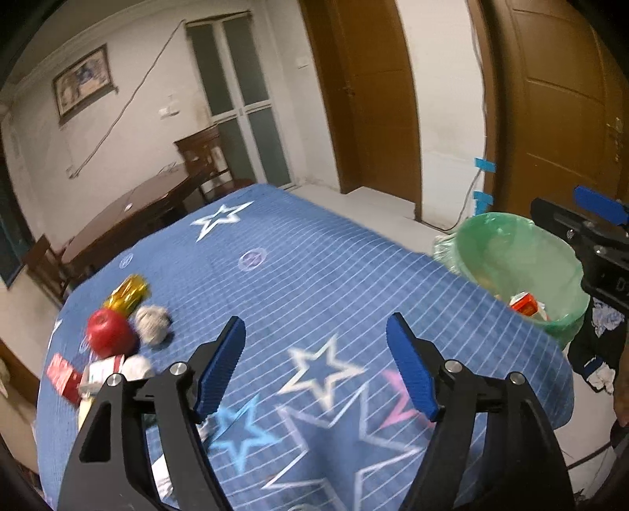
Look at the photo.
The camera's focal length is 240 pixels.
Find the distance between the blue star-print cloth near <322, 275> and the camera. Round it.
12 inches.
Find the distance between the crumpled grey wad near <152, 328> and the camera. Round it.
9 inches.
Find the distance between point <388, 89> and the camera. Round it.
56 inches.
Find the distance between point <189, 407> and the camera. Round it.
2 inches.
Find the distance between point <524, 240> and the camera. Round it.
13 inches.
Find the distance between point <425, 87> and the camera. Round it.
40 inches.
